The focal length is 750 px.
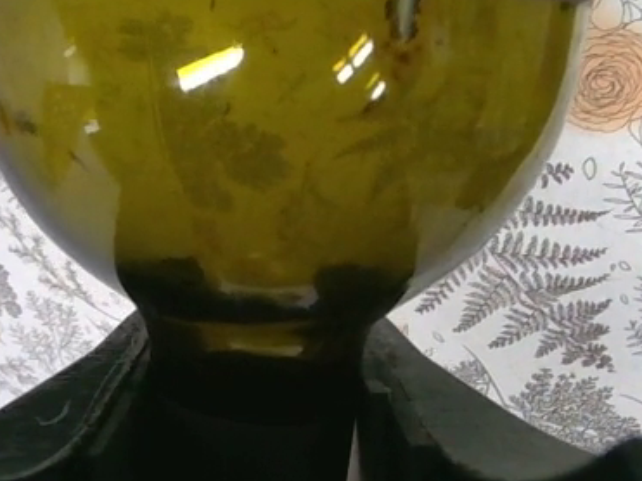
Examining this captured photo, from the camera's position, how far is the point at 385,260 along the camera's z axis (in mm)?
90

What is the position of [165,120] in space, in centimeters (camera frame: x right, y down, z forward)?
(-1.7, -1.3, 7.8)

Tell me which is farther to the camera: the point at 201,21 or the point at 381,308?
the point at 381,308

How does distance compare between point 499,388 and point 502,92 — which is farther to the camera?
point 499,388

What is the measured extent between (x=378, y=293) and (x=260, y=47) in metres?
0.036

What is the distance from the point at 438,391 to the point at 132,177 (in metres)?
0.046

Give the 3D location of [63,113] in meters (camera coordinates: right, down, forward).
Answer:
(-0.029, -0.014, 0.081)

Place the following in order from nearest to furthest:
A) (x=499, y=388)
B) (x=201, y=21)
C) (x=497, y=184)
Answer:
(x=201, y=21) < (x=497, y=184) < (x=499, y=388)

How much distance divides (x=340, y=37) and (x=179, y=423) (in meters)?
0.057

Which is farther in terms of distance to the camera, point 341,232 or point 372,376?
point 372,376

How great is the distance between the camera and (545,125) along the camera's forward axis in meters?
0.096

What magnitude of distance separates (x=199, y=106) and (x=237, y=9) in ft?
0.036

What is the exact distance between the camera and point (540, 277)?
1.069 feet

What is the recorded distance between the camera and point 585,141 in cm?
28.4

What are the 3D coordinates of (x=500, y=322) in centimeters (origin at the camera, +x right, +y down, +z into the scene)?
(8.2, 3.7, 34.7)

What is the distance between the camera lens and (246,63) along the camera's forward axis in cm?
7.4

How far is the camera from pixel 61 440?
7.4 cm

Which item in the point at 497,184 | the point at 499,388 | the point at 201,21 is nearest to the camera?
the point at 201,21

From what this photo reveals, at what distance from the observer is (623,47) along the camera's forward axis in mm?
260

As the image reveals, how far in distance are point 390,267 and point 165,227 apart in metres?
0.027

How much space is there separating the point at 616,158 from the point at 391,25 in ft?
0.764

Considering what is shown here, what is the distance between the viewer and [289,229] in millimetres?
84

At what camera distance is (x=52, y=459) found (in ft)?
0.215
